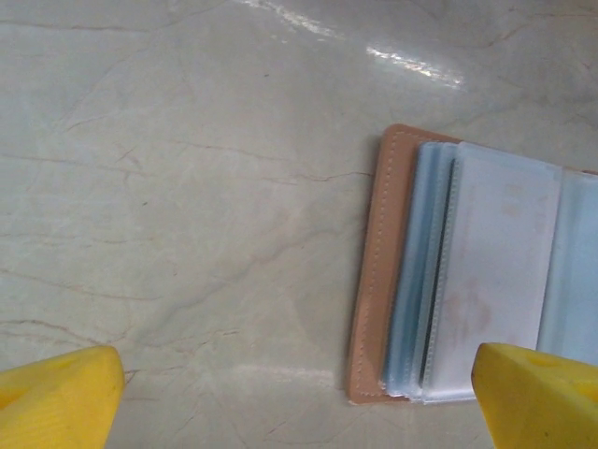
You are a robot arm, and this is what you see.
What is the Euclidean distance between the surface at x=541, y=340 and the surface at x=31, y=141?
7.9 inches
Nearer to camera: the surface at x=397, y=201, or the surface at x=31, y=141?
the surface at x=31, y=141
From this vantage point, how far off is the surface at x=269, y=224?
5.1 inches
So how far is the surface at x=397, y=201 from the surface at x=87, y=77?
4.4 inches
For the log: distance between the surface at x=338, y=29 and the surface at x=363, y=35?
0.4 inches
